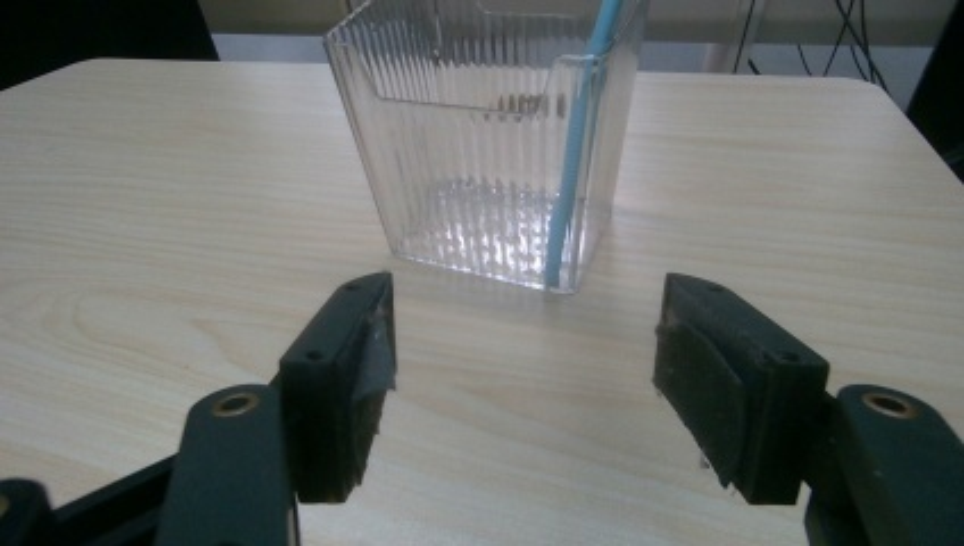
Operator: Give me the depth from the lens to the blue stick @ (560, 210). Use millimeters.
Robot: about 188 mm
